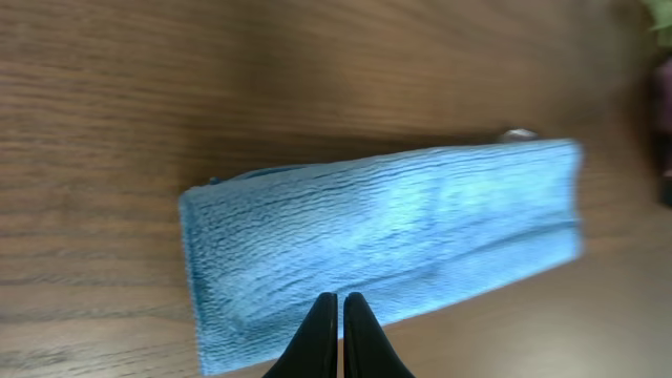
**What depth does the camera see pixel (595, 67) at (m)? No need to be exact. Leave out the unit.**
0.36

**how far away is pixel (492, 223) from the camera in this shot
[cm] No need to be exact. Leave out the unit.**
26

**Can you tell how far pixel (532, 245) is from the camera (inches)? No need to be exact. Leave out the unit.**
11

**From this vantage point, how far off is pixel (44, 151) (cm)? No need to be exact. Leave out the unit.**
16

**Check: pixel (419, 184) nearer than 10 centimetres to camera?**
No.

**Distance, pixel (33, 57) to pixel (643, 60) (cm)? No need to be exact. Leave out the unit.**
58

